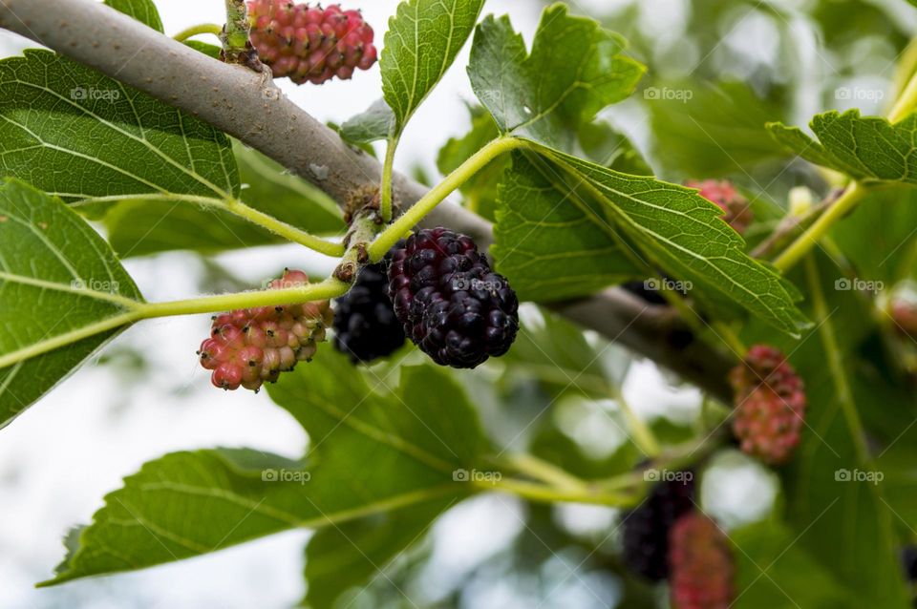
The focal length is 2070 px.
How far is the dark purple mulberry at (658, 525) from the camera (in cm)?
38.1
